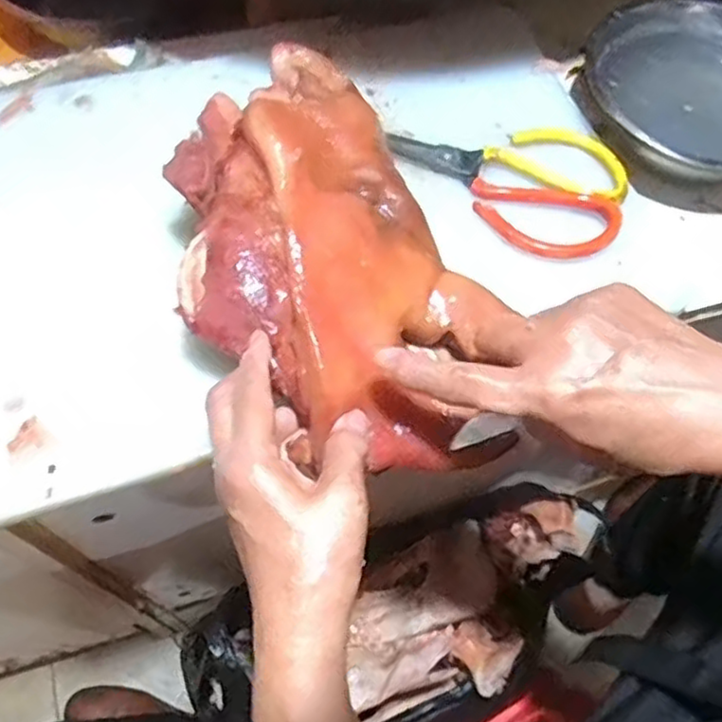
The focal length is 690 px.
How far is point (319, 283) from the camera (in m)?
0.365
